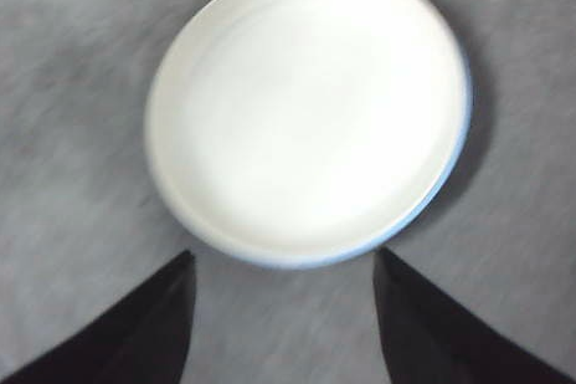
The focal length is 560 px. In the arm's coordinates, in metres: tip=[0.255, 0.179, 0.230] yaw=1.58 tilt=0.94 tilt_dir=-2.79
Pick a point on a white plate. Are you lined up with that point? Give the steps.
White plate: at (309, 109)
Going straight down, the gripper lands at: (448, 366)
Gap right in the picture ≈ -0.065 m
Gap up in the picture ≈ 0.156 m
Picture right, in the arm's axes = (cos(yaw), sin(yaw)) = (cos(1.58), sin(1.58)) = (-0.009, 1.000)
Picture up, in the arm's axes = (-sin(yaw), cos(yaw)) = (-1.000, -0.009)
Move = gap right × picture right + gap up × picture up = -0.065 × (-0.009, 1.000) + 0.156 × (-1.000, -0.009) = (-0.155, -0.066) m
Target = tip + move = (0.255, 0.179) + (-0.155, -0.066) = (0.100, 0.113) m
Length of the move = √((-0.155)² + (-0.066)²) = 0.168 m
Lined up (within 0.02 m)? 0.168 ≥ 0.02, so no
